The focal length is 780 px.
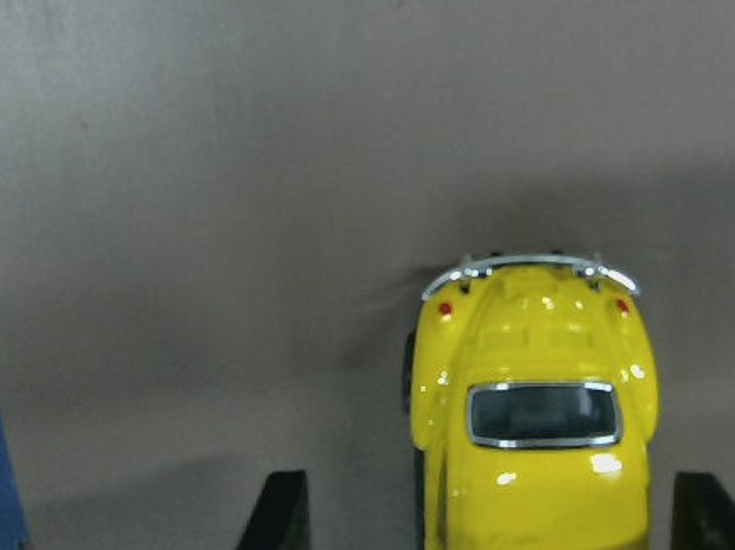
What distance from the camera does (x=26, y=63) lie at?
6.32 inches

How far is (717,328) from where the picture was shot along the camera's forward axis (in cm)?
16.1

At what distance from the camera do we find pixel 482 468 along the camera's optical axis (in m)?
0.133

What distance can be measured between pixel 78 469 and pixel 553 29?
0.457ft

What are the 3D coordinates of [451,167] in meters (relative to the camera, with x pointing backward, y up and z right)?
(-0.158, 0.022, 0.017)

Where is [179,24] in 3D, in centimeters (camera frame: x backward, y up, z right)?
(-15.6, 5.0, -3.7)

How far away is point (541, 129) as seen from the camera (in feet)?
0.506

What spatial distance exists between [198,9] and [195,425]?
8.8 centimetres

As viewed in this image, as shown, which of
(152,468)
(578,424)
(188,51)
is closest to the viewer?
(578,424)

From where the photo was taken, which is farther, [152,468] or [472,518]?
[152,468]

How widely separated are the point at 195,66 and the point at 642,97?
0.295ft

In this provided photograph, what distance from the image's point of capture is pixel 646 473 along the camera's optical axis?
13.5cm

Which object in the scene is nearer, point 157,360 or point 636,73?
point 636,73

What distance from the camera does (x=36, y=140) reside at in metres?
0.164

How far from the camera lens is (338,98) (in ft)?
0.513

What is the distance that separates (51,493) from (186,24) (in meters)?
0.108

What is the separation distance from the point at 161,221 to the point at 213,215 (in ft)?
0.036

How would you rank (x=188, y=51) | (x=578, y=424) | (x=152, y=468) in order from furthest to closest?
1. (x=152, y=468)
2. (x=188, y=51)
3. (x=578, y=424)

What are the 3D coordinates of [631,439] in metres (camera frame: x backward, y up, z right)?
(-0.133, -0.028, 0.045)

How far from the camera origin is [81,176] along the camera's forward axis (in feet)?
0.542

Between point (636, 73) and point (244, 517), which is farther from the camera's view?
point (244, 517)

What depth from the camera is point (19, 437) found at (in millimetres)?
181
